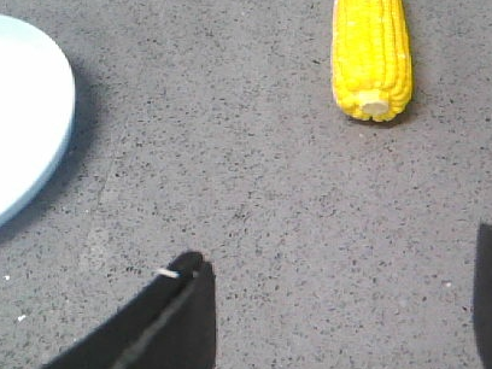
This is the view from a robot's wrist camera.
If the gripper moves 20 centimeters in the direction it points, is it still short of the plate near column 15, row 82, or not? Yes.
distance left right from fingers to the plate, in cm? left: 22.3
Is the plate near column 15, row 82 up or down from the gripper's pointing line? down
